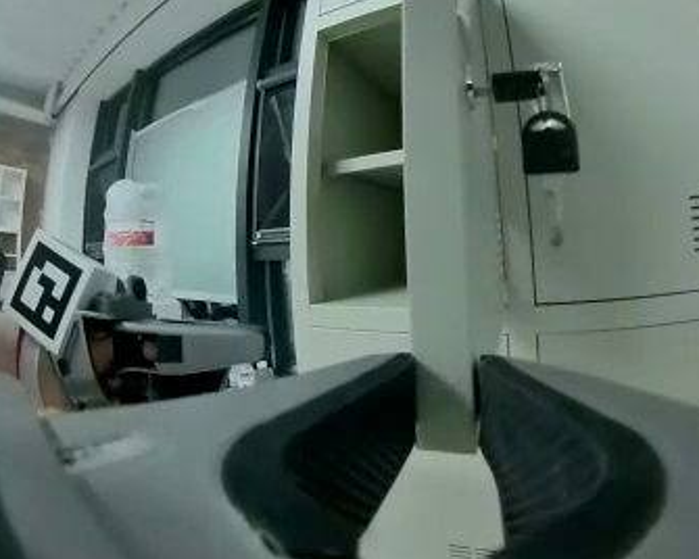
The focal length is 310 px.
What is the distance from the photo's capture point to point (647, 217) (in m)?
0.219

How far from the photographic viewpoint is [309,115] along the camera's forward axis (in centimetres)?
43.4

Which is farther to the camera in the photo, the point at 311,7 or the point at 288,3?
the point at 288,3

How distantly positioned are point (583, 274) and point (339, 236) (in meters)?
0.365

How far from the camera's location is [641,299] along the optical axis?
0.768 feet

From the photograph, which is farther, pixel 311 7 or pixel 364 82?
pixel 364 82

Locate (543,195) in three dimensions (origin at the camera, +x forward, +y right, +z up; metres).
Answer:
(0.276, 0.199, 0.082)

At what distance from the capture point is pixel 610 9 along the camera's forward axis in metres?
0.189

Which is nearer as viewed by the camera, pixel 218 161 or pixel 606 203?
pixel 606 203

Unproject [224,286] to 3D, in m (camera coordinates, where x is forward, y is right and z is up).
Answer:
(1.815, -0.691, -0.055)

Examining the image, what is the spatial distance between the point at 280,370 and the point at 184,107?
1.859 metres

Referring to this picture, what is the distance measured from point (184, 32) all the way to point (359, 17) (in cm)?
243.3

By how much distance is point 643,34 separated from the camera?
17.5 cm

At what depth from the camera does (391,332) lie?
1.295 ft

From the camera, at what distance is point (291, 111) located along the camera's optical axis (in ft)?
4.861

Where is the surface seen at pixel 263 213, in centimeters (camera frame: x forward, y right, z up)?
(155.8, -42.3, 30.5)

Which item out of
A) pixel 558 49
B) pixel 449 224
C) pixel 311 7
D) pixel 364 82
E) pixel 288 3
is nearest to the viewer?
pixel 449 224

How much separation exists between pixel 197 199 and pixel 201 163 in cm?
21.6

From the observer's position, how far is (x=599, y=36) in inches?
8.08

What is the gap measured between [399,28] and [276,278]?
1432 millimetres

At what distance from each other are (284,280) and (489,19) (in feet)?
5.224

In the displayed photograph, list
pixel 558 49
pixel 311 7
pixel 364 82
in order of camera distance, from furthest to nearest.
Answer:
pixel 364 82 → pixel 311 7 → pixel 558 49

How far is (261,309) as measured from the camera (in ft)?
5.361
